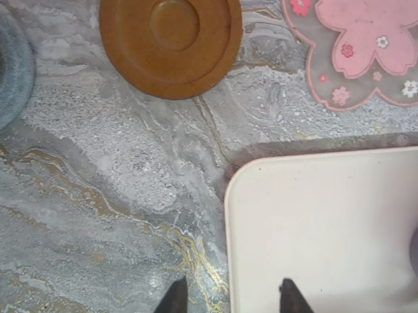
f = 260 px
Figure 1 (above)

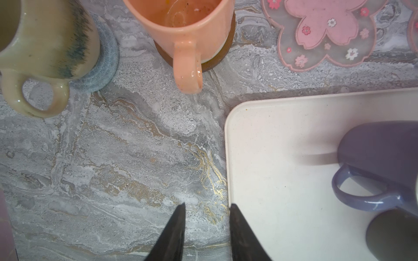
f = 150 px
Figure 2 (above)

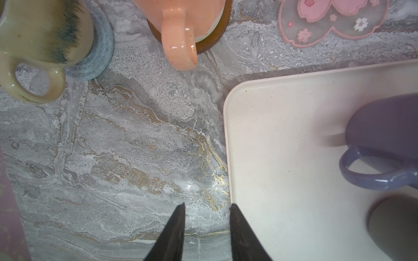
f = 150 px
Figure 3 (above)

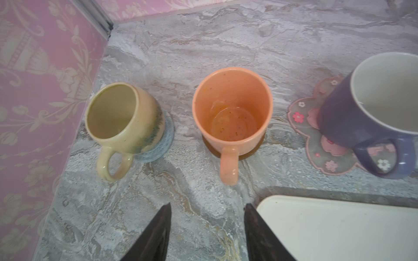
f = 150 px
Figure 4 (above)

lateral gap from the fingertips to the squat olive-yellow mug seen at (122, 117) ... Left: 15 centimeters
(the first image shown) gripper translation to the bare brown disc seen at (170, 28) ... Left: 5 centimeters, up: 8 centimeters, forward: 16 centimeters
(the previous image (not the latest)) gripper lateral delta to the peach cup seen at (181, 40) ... Left: 2 centimeters
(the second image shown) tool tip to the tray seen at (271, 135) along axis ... 12 centimeters
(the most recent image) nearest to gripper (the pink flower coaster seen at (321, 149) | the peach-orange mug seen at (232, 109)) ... The peach-orange mug
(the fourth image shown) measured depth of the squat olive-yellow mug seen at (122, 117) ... 26 centimeters
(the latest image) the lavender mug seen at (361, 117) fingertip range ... 18 centimeters
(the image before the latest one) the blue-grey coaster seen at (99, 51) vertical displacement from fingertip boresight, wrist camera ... Up: 9 centimeters
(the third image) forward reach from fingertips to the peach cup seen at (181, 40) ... 6 centimeters
